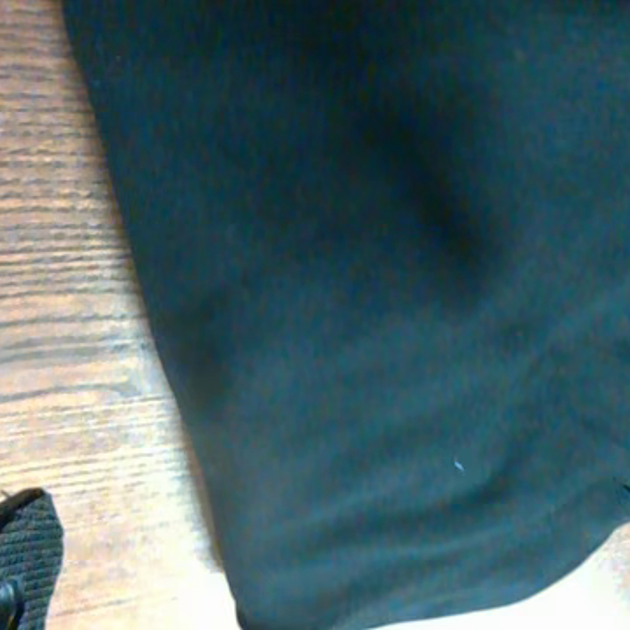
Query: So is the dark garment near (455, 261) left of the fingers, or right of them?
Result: Right
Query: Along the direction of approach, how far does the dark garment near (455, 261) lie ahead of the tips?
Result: 6.6 centimetres
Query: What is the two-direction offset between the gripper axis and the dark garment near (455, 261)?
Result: 3.2 centimetres right and 2.3 centimetres up
